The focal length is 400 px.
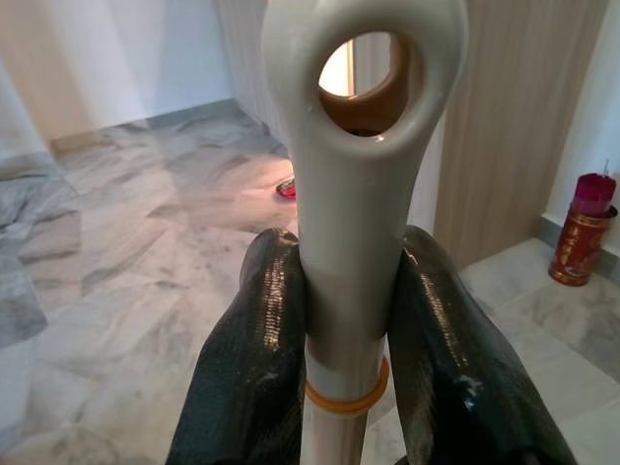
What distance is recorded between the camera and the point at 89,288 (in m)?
1.247

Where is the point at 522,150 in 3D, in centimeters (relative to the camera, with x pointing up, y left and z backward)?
(20.8, -53.8, -100.7)

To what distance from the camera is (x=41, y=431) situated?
88.2 centimetres

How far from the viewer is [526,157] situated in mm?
1027

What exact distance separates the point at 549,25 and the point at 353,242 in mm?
1016

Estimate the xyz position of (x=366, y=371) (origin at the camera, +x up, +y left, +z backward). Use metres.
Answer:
(-0.034, -0.014, -0.099)

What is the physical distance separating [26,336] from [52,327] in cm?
6.7

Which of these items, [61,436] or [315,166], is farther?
[61,436]

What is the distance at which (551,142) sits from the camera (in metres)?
1.044

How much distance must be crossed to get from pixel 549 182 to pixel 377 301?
4.120 ft

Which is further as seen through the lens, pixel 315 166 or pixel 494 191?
pixel 494 191

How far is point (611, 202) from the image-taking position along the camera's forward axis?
100.4 centimetres

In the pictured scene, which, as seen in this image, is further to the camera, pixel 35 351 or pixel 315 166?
pixel 35 351

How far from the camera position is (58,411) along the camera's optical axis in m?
0.915

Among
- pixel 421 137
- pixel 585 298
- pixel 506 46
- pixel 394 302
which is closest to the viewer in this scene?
pixel 421 137

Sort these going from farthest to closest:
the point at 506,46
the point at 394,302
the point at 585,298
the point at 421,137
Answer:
the point at 585,298
the point at 506,46
the point at 394,302
the point at 421,137

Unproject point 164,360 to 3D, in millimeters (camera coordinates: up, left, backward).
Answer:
(-313, 357, -994)

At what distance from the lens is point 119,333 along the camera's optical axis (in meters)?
1.080

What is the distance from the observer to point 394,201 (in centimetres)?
6.8

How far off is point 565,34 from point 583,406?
79.1cm

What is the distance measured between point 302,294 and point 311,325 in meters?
0.017

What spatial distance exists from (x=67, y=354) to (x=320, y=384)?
3.811 feet

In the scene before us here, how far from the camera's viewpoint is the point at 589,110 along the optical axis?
38.80 inches
